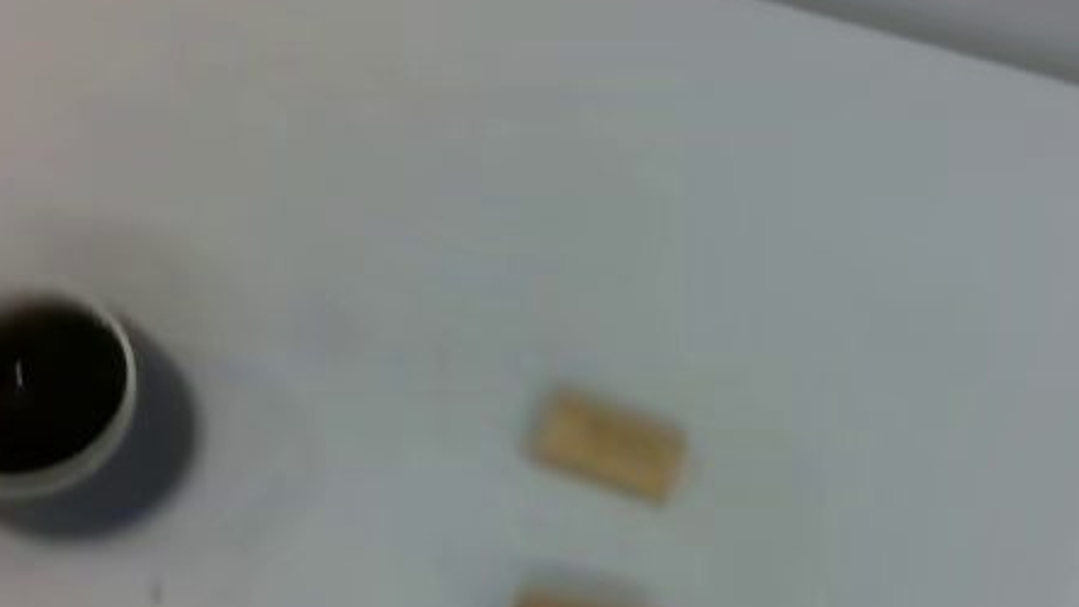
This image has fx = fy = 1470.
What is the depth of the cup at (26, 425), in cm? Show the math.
Real span ~ 9.1 cm
Endpoints: (23, 295), (29, 532)
Apparent span = sqrt((29 - 23)**2 + (532 - 295)**2) = 237 px
Depth = focal length * real span / apparent span = 1470 * 9.1 / 237 = 56.4 cm
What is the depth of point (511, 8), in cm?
68.6
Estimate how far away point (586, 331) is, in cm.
65.7
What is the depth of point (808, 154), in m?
0.69
